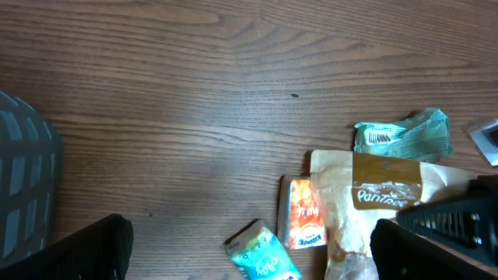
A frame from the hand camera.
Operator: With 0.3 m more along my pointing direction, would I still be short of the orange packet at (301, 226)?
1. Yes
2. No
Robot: 2.
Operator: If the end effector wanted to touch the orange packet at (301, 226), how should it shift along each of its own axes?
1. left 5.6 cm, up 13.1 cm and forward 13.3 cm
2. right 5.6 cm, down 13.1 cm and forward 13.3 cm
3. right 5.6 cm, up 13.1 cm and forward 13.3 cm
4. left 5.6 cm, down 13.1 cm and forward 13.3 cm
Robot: 2.
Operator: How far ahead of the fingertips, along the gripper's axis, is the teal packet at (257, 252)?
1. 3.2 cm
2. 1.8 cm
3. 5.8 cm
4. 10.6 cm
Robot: 4.
